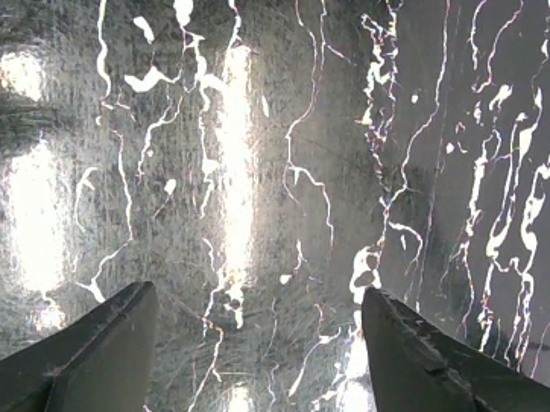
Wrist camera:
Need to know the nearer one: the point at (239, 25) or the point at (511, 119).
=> Of the point at (239, 25) and the point at (511, 119), the one in front from the camera's view is the point at (239, 25).
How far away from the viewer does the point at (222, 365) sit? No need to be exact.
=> The point at (222, 365) is at a depth of 31 centimetres.
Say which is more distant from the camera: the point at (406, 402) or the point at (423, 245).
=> Of the point at (406, 402) and the point at (423, 245), the more distant from the viewpoint is the point at (423, 245).
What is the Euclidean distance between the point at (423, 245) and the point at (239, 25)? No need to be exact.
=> The estimated distance from the point at (239, 25) to the point at (423, 245) is 19 centimetres.
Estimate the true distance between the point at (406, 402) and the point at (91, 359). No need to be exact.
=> The point at (91, 359) lies at a distance from the point at (406, 402) of about 5 centimetres.
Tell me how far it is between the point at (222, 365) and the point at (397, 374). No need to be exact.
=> A straight line from the point at (222, 365) to the point at (397, 374) would be 22 centimetres long.
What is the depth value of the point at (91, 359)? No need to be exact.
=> In this image, the depth of the point at (91, 359) is roughly 9 centimetres.
